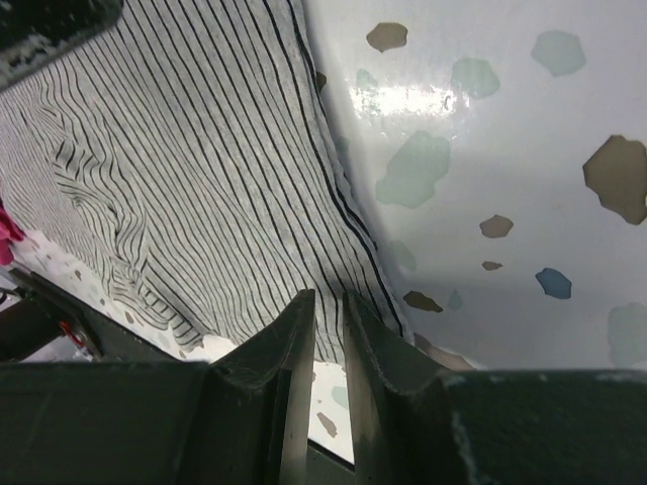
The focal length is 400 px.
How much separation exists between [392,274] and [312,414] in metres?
0.136

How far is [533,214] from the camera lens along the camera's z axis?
95 mm

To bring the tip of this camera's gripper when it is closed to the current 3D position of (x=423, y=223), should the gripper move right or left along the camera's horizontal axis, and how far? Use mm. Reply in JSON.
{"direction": "right", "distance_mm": 28}

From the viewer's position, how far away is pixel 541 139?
85 millimetres

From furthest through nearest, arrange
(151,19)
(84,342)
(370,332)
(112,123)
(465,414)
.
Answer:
(84,342) > (112,123) > (151,19) > (370,332) > (465,414)

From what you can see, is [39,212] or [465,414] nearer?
[465,414]

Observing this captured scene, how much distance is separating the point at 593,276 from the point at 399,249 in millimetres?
52

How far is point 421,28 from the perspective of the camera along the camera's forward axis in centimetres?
8.7

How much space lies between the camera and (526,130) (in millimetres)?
86

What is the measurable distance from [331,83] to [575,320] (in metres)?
0.090

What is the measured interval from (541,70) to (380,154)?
44 mm

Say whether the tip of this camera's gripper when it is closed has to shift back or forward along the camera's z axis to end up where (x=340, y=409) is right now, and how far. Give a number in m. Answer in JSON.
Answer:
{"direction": "forward", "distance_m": 0.057}

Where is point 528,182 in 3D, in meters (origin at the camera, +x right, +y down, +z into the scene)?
(0.045, -0.015, 0.091)

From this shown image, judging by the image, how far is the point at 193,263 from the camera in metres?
0.201

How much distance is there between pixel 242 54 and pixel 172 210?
9.3cm

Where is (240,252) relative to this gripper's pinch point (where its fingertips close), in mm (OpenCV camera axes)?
(-39, -16, 26)

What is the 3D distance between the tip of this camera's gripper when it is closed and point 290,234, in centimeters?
2.7

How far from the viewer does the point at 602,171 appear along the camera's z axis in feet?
0.268

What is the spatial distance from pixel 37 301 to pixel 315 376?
1.445ft

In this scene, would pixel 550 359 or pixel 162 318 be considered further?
pixel 162 318

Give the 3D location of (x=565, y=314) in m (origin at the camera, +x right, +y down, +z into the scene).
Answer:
(0.062, 0.017, 0.104)

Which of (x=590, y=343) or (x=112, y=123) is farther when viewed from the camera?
(x=112, y=123)

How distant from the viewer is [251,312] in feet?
0.650

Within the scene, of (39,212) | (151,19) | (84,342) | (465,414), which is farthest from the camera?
(84,342)

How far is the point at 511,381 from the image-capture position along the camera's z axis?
0.033 m

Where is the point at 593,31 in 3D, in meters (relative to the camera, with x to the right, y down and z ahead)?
(0.047, -0.039, 0.071)

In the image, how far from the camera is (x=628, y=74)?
0.234ft
